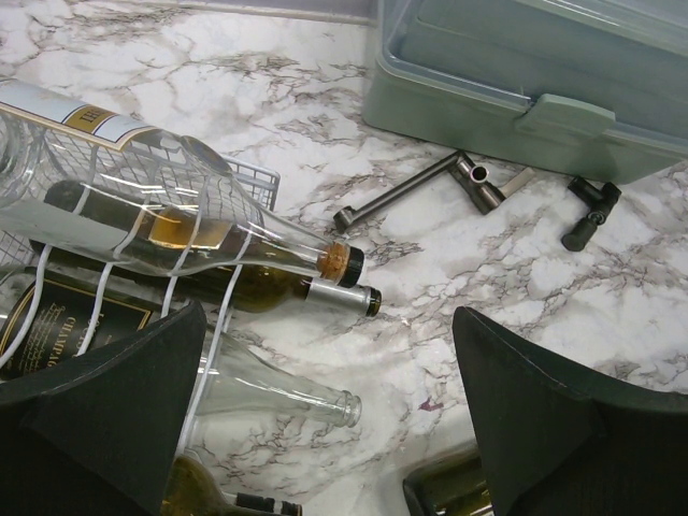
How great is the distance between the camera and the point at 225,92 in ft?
1.581

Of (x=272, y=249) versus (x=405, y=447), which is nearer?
(x=272, y=249)

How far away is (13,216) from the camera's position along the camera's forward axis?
0.236 metres

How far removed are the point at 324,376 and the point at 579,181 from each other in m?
0.426

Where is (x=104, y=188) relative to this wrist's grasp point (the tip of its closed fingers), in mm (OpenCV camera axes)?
(-130, -61, 86)

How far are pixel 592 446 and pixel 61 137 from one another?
0.881 feet

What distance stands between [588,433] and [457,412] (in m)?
0.396

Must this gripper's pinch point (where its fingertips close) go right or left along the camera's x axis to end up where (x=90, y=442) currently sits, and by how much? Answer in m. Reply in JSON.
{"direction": "left", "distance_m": 0.044}

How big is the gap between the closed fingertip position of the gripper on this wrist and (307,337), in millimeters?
278

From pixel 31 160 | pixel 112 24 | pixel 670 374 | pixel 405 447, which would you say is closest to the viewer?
pixel 31 160

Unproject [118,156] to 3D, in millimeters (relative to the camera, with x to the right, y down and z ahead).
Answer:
(-127, -59, 232)

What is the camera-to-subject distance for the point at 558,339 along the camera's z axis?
49.4cm

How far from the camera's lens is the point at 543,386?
0.270 feet

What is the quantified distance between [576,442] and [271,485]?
14.12 inches

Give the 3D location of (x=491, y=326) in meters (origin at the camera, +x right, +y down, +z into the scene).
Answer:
(0.041, 0.018, 0.121)

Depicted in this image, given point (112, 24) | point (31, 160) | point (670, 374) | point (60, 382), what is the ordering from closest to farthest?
point (60, 382) < point (31, 160) < point (112, 24) < point (670, 374)

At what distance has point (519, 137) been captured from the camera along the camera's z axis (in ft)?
1.602

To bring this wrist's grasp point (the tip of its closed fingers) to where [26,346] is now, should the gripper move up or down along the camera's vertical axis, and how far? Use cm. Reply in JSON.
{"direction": "down", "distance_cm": 3.5}

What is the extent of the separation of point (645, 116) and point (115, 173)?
52.2 cm

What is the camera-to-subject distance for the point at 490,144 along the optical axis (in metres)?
0.515

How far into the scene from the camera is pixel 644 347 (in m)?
0.522

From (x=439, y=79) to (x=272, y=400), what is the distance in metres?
0.343

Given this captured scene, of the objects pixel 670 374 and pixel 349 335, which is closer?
pixel 349 335

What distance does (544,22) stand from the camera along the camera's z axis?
366 mm

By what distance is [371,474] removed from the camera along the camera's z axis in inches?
15.54

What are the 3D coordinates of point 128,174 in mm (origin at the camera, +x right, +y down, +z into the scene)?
(-124, -50, 237)
